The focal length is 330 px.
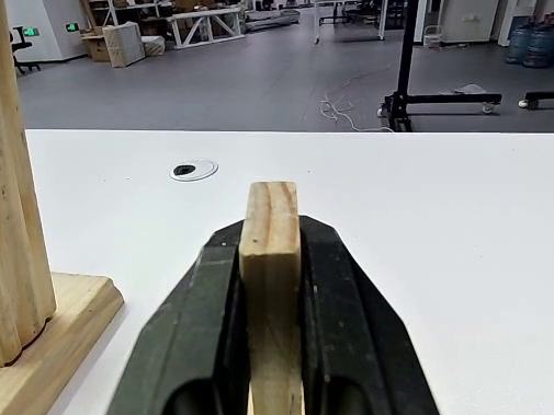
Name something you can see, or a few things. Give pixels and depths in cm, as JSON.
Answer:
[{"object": "short crossbar", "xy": [271, 227], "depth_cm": 7.5}]

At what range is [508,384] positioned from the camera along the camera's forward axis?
16.7 centimetres

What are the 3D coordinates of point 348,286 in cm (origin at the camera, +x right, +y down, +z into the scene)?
(1.4, 1.5, 6.4)

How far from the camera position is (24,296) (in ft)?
0.54

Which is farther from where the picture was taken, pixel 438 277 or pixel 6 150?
pixel 438 277

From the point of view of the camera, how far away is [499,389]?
0.543 ft

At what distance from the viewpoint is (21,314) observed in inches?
6.54

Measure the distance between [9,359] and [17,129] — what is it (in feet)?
0.38

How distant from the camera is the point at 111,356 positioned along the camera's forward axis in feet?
0.61

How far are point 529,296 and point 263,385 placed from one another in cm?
20.1

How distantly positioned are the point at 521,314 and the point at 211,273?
0.21m

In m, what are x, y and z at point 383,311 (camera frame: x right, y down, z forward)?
(0.019, 0.019, 0.061)

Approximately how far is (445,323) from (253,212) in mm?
169

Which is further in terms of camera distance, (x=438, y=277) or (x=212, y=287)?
(x=438, y=277)

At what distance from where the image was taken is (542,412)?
0.16 meters

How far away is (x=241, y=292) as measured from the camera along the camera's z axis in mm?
68

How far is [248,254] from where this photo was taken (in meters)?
0.07

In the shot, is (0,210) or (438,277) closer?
(0,210)
